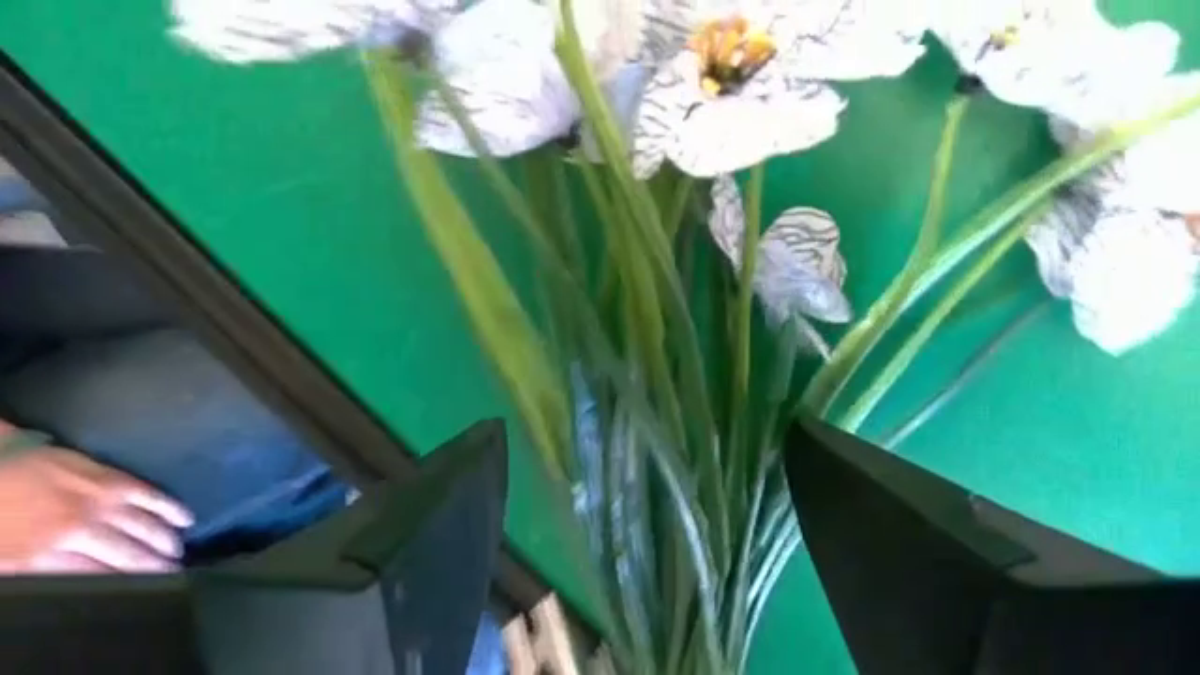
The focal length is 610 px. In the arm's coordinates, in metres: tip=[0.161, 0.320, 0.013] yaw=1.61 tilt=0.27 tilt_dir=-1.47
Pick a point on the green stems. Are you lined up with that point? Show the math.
Green stems: pixel (655, 375)
Where the gripper would land: (661, 426)
Offset right in the picture ≈ -0.003 m
Offset up in the picture ≈ 0.010 m
Picture right, in the arm's axes = (cos(yaw), sin(yaw)) = (cos(1.61), sin(1.61)) = (-0.039, 0.999)
Picture up, in the arm's axes = (-sin(yaw), cos(yaw)) = (-0.999, -0.039)
Move = offset right × picture right + offset up × picture up = -0.003 × (-0.039, 0.999) + 0.010 × (-0.999, -0.039) = (-0.010, -0.003) m
New position = tip + move = (0.161, 0.320) + (-0.010, -0.003) = (0.151, 0.317) m
Length of the move = √((-0.010)² + (-0.003)²) = 0.010 m
Lined up (within 0.02 m)? 0.010 < 0.02, so yes
